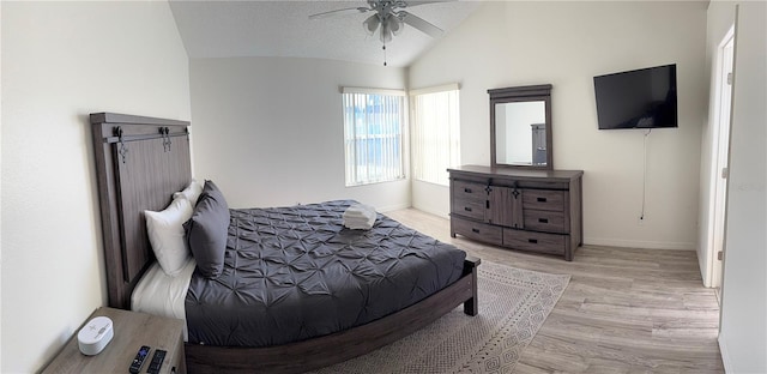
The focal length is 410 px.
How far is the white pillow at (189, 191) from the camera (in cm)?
341.4
